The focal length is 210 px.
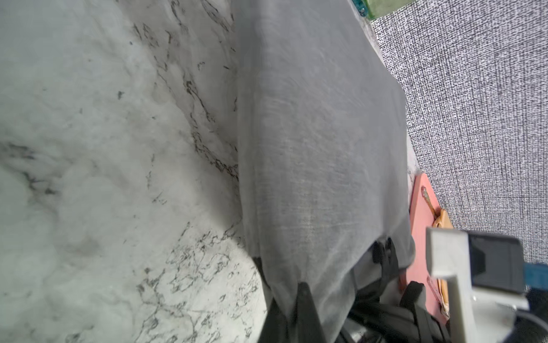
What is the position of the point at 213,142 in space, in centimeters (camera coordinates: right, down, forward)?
(-4.7, -2.2, 16.7)

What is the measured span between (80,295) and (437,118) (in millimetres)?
607

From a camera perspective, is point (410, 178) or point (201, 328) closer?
point (201, 328)

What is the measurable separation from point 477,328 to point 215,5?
29.2 cm

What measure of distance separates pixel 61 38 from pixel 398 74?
0.517 m

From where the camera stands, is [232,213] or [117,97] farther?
[232,213]

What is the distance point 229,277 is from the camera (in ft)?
0.558

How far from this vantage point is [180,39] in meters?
0.156

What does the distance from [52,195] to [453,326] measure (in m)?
0.246

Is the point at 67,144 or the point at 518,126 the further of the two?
the point at 518,126

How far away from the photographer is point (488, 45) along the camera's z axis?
341 mm

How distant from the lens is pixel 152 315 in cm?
13.6

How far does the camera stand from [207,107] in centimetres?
16.6

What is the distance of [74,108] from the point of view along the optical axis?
0.118 meters

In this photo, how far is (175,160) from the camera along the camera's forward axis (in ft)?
0.488

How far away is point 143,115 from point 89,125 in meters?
0.027

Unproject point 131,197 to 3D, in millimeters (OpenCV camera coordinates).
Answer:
(-88, 15, 132)

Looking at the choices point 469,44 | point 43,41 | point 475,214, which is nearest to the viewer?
point 43,41

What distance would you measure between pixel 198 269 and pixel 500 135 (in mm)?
601

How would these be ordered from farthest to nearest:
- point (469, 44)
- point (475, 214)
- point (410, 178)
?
point (475, 214), point (410, 178), point (469, 44)

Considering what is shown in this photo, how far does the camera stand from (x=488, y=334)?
0.417ft

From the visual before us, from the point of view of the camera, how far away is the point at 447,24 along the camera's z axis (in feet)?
1.157

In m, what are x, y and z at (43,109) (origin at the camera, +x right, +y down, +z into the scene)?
(-0.117, -0.030, 0.111)
